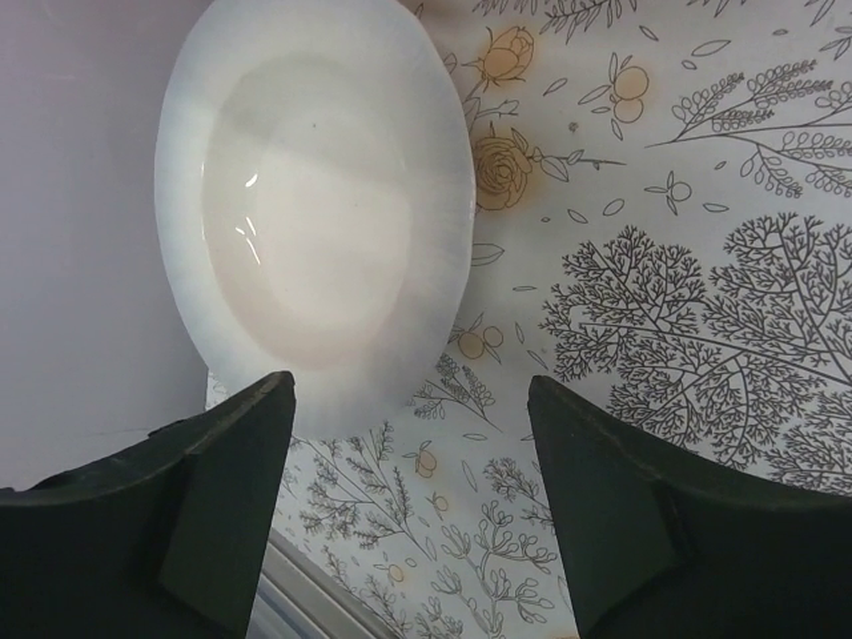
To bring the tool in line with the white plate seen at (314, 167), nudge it left.
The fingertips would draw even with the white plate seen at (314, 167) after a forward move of 0.118 metres.
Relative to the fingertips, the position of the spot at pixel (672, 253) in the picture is higher.
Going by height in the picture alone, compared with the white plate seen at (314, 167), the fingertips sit lower.
